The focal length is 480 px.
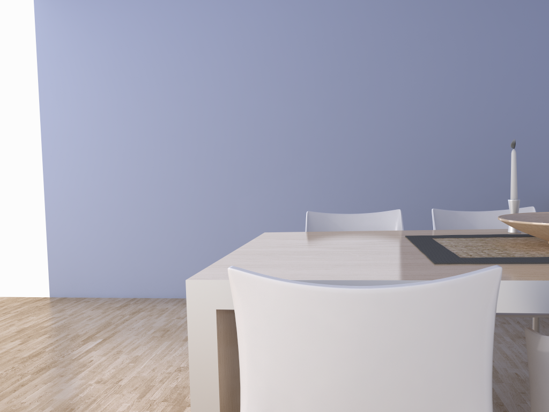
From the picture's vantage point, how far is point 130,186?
3.96 meters

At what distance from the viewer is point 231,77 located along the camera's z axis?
378 centimetres

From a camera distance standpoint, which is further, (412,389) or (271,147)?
(271,147)

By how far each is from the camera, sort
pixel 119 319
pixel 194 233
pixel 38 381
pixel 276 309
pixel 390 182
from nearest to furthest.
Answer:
pixel 276 309, pixel 38 381, pixel 119 319, pixel 390 182, pixel 194 233

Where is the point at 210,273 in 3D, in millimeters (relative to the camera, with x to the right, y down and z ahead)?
(-154, 163, 1139)

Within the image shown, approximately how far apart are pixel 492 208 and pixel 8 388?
10.7 ft

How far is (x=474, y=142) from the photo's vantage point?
352 centimetres

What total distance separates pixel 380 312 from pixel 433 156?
3.08m

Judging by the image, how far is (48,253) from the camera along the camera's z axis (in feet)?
13.5

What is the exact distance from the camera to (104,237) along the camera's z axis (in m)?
4.02

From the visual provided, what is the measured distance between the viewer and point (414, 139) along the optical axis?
3585mm

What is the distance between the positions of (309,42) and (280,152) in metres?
0.88

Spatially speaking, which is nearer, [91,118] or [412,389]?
[412,389]

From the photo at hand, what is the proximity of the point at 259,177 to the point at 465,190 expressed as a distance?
61.7 inches

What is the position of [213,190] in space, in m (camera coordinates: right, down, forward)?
(-0.50, -0.12, 3.85)

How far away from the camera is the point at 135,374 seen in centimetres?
237

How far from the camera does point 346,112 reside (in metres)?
3.65

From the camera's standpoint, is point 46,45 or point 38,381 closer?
point 38,381

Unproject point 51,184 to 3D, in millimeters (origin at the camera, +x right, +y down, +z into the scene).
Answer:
(-1915, -186, 4077)

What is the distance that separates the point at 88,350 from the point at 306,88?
2387 mm

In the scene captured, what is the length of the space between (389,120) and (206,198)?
1563 mm

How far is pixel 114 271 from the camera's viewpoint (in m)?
4.03

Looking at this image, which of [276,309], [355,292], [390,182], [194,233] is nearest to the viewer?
[355,292]
